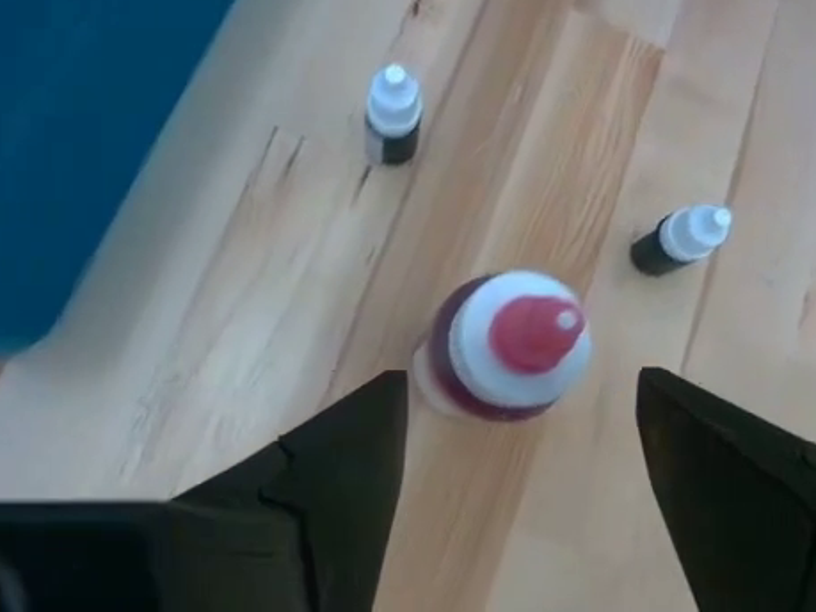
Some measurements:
- nearer of the red-topped bottle at 500,362 and the white cap at 393,89: the red-topped bottle
- breadth of the red cap at 539,321: 1.7 cm
- the red cap at 539,321 z-depth: 10.8 cm
- required jaw opening for the white cap at 393,89: 1.7 cm
- the red cap at 539,321 distance from the red-topped bottle at 500,362: 1.2 cm
